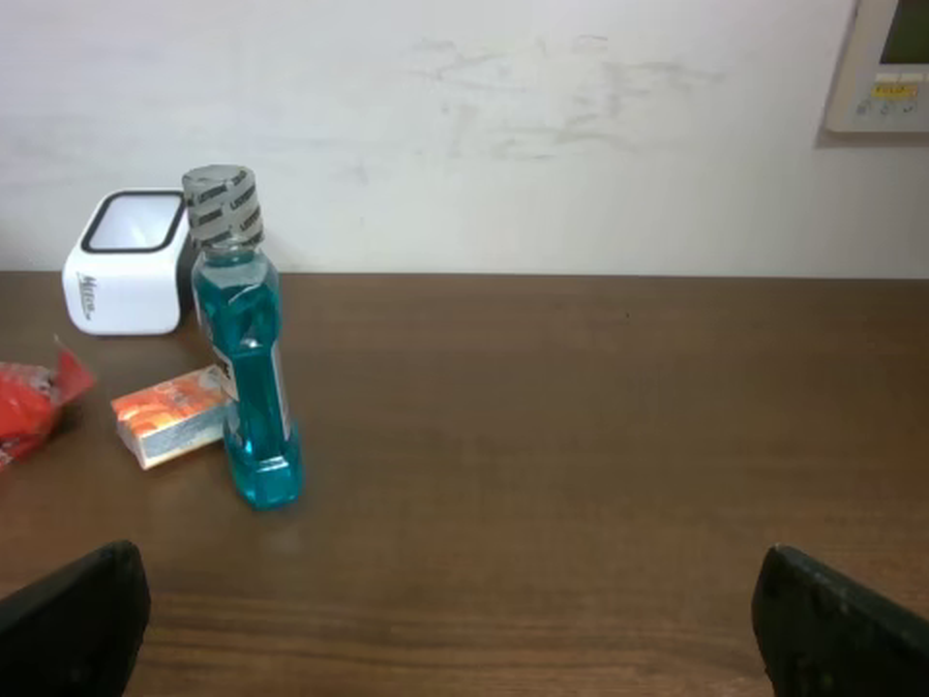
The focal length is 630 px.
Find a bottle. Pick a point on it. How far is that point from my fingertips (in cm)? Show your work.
Where the fingertips would meet: pixel (445, 577), depth ~ 9.5 cm
Bottle: pixel (235, 279), depth ~ 27.8 cm
Ahead = object depth - fingertip depth = 27.8 - 9.5 = 18.3 cm
Right of the fingertips ~ -9.4 cm
Down from the fingertips ~ -6.5 cm
Distance = sqrt(ahead**2 + right**2 + down**2) = sqrt(18.3**2 + (-9.4)**2 + (-6.5)**2) = 21.6 cm
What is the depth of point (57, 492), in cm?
35.2
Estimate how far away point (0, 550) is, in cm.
31.6
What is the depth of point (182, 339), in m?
0.509
